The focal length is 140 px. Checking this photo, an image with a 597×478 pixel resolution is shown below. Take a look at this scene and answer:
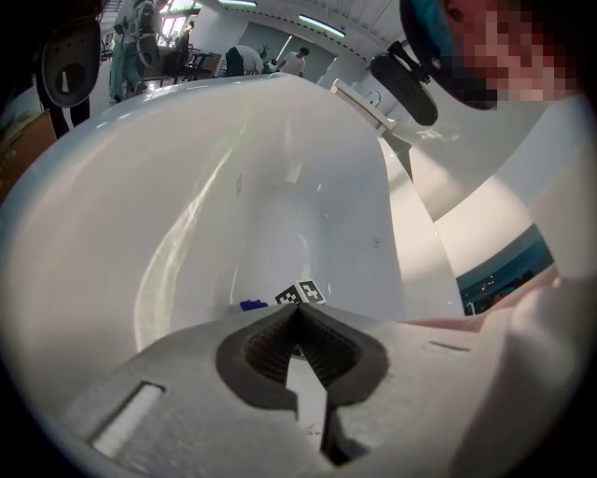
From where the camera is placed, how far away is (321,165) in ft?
2.266

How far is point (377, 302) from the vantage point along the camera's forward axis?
0.403 m

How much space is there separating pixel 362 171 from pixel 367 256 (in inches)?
17.45

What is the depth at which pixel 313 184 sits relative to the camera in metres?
0.738

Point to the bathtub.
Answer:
(233, 187)

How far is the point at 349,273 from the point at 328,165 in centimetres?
54.5

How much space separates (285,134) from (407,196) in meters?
0.578

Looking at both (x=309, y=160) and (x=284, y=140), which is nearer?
(x=284, y=140)

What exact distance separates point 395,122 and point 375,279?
1082 millimetres

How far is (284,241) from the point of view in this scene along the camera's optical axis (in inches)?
23.71

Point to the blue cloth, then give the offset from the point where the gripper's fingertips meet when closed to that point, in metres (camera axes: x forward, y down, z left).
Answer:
(253, 304), offset (0.235, 0.130, 0.127)

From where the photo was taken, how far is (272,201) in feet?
2.125

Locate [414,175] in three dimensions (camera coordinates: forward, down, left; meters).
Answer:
(0.664, -0.367, -0.699)

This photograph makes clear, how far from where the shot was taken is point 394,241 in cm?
44.3

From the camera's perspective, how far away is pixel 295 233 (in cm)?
64.3

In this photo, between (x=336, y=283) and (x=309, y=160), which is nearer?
(x=336, y=283)

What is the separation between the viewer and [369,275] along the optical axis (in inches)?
18.55

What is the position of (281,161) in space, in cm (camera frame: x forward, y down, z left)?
(62.4, -35.4, 8.0)

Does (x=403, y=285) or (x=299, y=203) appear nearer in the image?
(x=403, y=285)
